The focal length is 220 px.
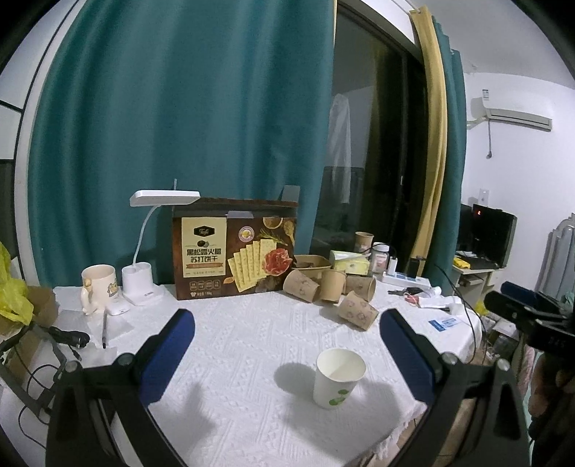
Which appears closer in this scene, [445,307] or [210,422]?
[210,422]

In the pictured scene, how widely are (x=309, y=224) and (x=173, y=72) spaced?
25.01 inches

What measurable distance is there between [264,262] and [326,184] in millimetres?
1148

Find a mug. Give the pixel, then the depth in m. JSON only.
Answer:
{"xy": [97, 285], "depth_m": 0.359}

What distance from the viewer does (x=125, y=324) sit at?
0.356m

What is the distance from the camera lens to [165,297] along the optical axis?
50.2cm

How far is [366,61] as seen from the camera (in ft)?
3.958

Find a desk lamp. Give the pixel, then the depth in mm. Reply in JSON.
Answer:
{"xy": [143, 285], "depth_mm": 472}

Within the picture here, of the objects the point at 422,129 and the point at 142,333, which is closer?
the point at 142,333

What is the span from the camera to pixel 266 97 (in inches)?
23.36

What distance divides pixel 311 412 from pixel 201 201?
0.469 m

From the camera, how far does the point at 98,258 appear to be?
0.460 metres

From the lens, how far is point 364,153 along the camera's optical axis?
139.2 cm

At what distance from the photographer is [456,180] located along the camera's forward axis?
94.5 centimetres

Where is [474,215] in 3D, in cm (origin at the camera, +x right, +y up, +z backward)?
(157.1, 17.6, -138.8)

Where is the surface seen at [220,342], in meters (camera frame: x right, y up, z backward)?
(-0.131, -0.211, -0.385)

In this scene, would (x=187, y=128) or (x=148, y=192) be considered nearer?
(x=148, y=192)

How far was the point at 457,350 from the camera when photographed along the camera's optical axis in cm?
35.8

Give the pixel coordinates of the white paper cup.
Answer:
[339, 378]

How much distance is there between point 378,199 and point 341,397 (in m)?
1.269

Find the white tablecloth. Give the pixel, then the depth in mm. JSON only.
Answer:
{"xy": [252, 347], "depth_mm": 386}
